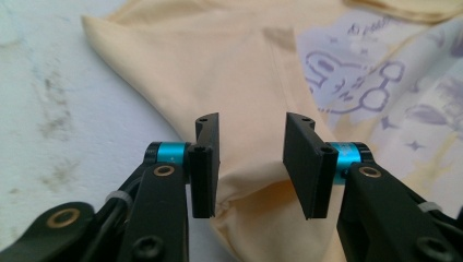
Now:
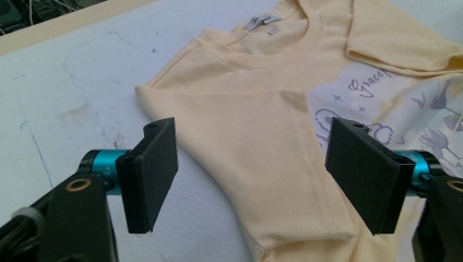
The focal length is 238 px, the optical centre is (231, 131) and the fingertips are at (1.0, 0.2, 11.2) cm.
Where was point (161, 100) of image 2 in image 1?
[115, 33]
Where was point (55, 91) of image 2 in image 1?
out of view
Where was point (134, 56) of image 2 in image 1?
out of view
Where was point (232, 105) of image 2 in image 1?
[202, 43]
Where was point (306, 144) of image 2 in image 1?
[290, 86]
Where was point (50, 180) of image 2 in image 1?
out of view
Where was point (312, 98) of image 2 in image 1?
[303, 41]
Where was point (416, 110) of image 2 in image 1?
[433, 50]
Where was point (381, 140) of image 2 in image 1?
[390, 76]
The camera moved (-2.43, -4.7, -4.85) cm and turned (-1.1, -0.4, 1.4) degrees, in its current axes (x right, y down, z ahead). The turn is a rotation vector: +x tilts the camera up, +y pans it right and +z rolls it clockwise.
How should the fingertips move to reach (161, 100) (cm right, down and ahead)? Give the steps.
In image 1: (115, 33)
Lens distortion: small
Corrected for the turn = (115, 33) rotated by (1.1, 0.4, -1.4) degrees = (114, 31)
Disparity in y = 31 - 100 = -69 px
Pixels from centre = 31 - 131 = -100 px
Depth = (focal length * move down - pixels from centre * move ahead) / disparity = (238 * (-4.7) - (-100) * (-4.85)) / (-69) = (-1118.6 - 485) / (-69) = -1603.6 / (-69) = 23.2 cm
Right of the camera = (x - centre x) * depth / focal length = (161 - 231) * 23.2 / 238 = -6.8 cm
Down from the camera = (y - centre y) * depth / focal length = (100 - 131) * 23.2 / 238 = -3.0 cm
Offset = (right, down, depth) - fingertips = (-6.8, -3.0, 23.2) - (1.0, 0.2, 11.2) = (-7.8, -3.2, 12.0) cm
Is that point where the fingertips would close? no
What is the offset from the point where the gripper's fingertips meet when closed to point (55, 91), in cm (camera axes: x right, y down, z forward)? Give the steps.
In image 1: out of view, so can't triangulate
Depth by eye ≈ 24.7 cm
Right of the camera ≈ -18.5 cm
Down from the camera ≈ -4.2 cm
Offset = (right, down, depth) - fingertips = (-18.5, -4.2, 24.7) - (1.0, 0.2, 11.2) = (-19.5, -4.4, 13.5) cm
Is that point where the fingertips would close? no
